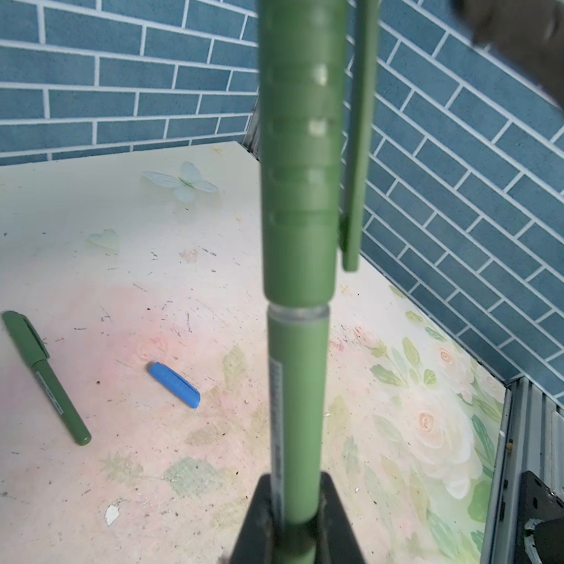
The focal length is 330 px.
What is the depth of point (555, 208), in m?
0.512
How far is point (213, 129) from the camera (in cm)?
65.8
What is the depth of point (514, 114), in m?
0.498
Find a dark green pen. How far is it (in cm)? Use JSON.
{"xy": [295, 392], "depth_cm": 6.3}
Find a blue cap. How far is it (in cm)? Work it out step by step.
Position in the image: (173, 384)
Endpoints: (150, 363), (199, 403)
Span in pixels = √((199 - 150)² + (403 - 363)²) = 63 px
Actual span ≈ 6.3 cm
Depth = focal length × actual span / span in pixels = 330 × 6.3 / 63 = 33.0 cm
